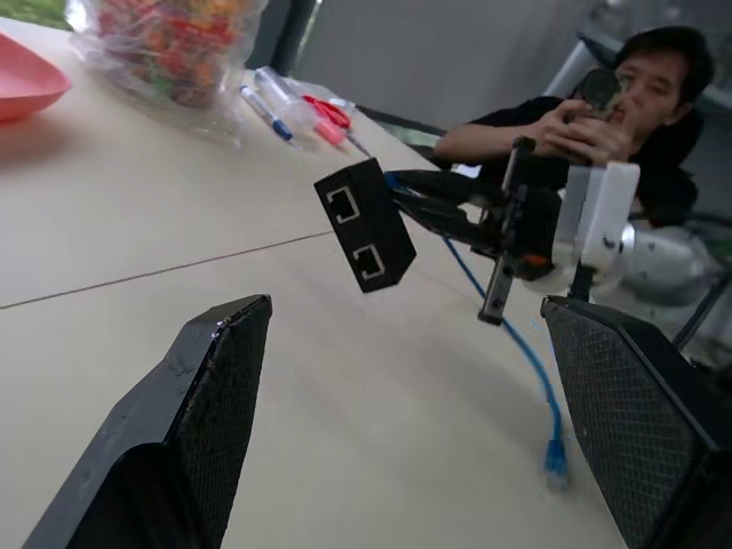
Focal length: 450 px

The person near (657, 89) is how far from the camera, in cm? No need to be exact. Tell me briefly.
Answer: Roughly 100 centimetres from the viewpoint.
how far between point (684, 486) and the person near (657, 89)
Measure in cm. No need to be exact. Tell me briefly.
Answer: Around 121 centimetres, point to point.
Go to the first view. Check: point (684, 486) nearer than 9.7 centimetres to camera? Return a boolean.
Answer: True
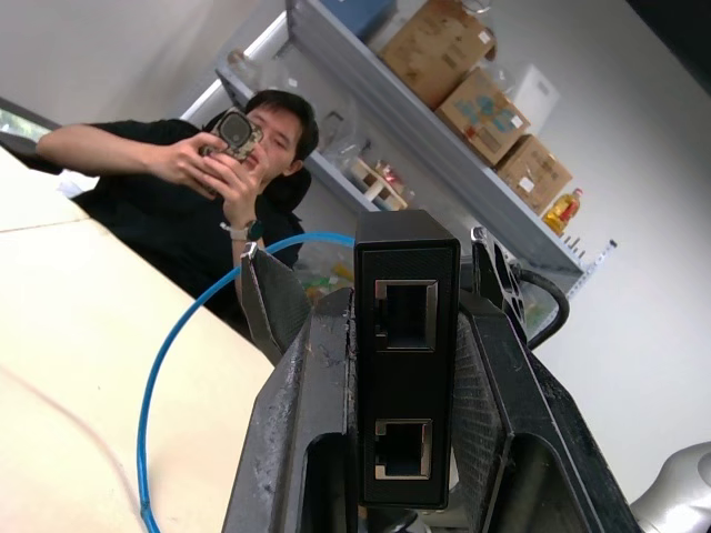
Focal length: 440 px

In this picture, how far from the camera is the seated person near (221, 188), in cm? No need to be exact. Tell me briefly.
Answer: Roughly 79 centimetres.
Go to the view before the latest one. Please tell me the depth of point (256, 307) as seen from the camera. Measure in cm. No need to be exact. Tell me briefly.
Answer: 9 centimetres.
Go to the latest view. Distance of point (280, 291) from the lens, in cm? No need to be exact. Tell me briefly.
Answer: The depth is 13 centimetres.
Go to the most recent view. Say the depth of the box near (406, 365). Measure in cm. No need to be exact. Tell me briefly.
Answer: Around 8 centimetres.
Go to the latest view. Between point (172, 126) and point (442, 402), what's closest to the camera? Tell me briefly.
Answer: Point (442, 402), I think.
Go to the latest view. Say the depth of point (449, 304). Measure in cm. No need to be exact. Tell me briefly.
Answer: Roughly 8 centimetres.
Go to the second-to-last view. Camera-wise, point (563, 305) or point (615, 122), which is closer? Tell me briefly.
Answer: Should be point (563, 305).
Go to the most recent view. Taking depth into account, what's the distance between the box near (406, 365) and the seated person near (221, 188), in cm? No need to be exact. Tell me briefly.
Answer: Just about 77 centimetres.
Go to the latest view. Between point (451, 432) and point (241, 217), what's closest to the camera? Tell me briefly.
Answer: Point (451, 432) is nearer the lens.
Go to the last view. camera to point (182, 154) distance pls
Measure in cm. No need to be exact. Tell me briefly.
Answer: Close to 78 centimetres.
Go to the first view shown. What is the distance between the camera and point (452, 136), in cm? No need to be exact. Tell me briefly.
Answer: Point (452, 136) sits about 107 centimetres away.
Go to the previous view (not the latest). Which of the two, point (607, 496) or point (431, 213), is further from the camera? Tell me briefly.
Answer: Point (431, 213) is the more distant one.
